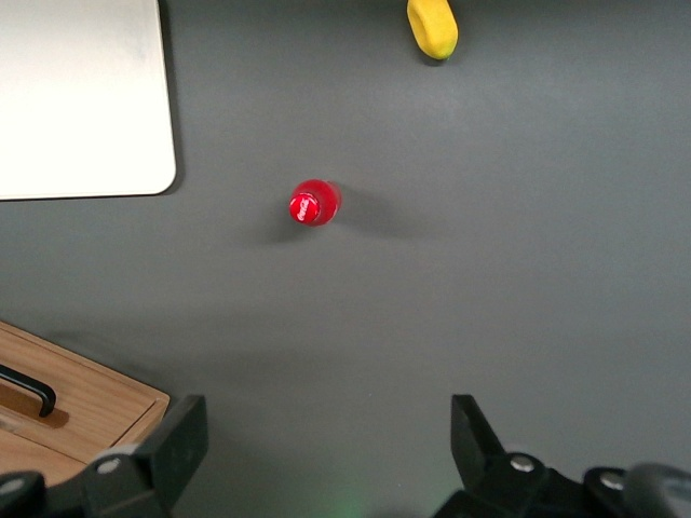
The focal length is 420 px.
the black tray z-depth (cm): not found
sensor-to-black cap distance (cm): no black cap in view
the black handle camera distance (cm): 49
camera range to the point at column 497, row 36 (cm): 53
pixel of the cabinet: column 76, row 394
